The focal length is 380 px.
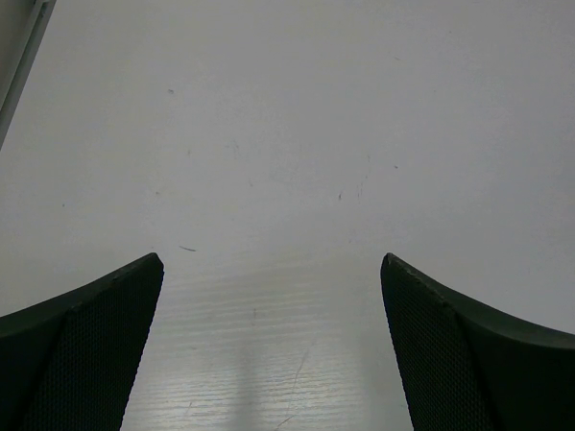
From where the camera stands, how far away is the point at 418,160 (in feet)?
0.931

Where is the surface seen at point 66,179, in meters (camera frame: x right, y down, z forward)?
(-0.181, -0.029, 0.305)

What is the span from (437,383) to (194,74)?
1.119 ft

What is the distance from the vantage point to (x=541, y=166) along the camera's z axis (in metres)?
0.272

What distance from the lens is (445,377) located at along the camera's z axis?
0.287 feet

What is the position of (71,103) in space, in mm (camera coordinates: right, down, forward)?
(-205, -106, 352)

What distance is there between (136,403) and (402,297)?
6.96 inches

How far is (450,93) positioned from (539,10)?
0.147 metres

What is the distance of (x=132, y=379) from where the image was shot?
119 millimetres

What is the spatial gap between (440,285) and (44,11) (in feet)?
1.873

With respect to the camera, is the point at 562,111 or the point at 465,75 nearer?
the point at 562,111

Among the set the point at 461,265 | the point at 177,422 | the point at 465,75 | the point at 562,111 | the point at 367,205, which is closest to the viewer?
the point at 177,422

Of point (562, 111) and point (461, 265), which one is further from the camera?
point (562, 111)

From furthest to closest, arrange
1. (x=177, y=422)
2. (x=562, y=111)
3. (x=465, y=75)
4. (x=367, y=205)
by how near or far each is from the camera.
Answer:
(x=465, y=75), (x=562, y=111), (x=367, y=205), (x=177, y=422)

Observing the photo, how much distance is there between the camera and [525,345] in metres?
0.062

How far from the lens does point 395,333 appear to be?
126 mm

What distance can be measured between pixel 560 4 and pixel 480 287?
12.28 inches

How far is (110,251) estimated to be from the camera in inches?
10.54

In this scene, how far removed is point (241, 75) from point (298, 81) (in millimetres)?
54

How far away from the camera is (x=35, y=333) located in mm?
74

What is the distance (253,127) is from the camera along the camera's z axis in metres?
0.316

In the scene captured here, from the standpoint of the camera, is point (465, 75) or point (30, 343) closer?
point (30, 343)

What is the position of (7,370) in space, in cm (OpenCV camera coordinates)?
(-5.0, 2.7, 6.6)
